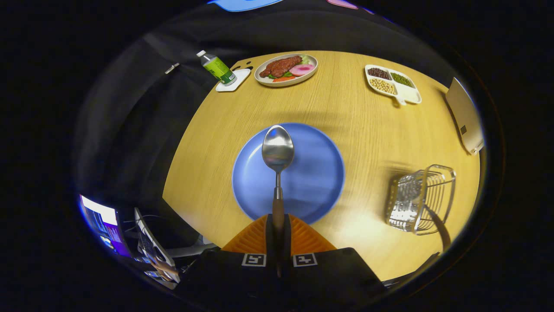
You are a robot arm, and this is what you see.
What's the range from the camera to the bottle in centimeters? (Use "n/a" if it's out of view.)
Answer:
32.9
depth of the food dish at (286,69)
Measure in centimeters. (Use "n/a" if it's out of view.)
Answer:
32.4
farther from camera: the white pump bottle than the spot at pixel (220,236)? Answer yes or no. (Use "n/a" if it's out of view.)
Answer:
n/a
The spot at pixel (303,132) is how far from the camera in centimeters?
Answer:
25.5
